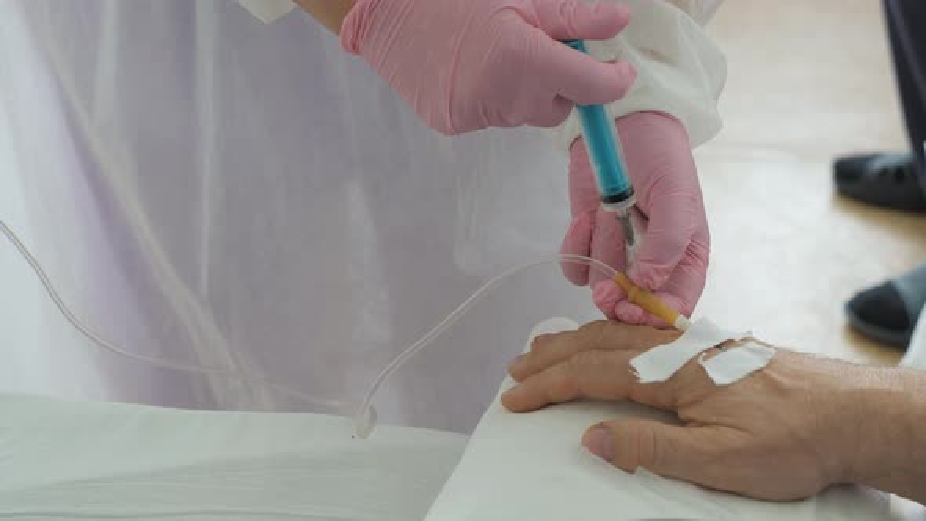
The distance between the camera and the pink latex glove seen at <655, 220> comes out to 0.89 m.
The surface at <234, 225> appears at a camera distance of 1.03 m.
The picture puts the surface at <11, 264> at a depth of 1.04 m.
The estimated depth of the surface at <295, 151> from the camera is 1.01 m.
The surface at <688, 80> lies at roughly 0.96 m from the camera.
